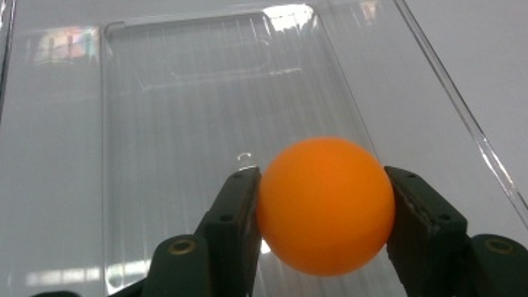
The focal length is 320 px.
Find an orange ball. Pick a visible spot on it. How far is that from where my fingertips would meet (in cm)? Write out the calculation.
Where the fingertips would meet: at (317, 194), depth ~ 11.4 cm
Orange ball: at (326, 206), depth ~ 7.0 cm
Forward = object depth - fingertip depth = 7.0 - 11.4 = -4.4 cm
Right of the fingertips ~ -0.2 cm
Down from the fingertips ~ 0.0 cm
Distance = sqrt(forward**2 + right**2 + down**2) = sqrt((-4.4)**2 + (-0.2)**2 + 0.0**2) = 4.4 cm
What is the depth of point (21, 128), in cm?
18.1
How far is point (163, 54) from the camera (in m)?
0.21
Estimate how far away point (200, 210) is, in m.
0.17
